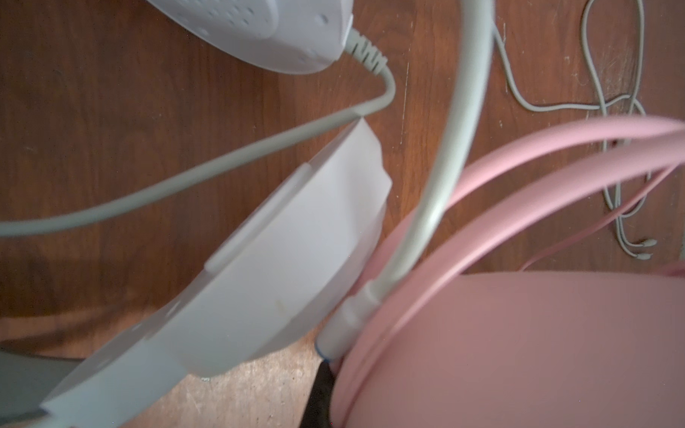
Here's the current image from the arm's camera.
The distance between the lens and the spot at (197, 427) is 13.6 cm.
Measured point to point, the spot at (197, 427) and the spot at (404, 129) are 21.5 cm apart.
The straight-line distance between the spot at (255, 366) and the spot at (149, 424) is 5.6 cm.
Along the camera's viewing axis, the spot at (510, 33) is 22.6 cm out.
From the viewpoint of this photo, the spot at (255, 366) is 14.8 cm away.
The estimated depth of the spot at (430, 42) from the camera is 19.1 cm.
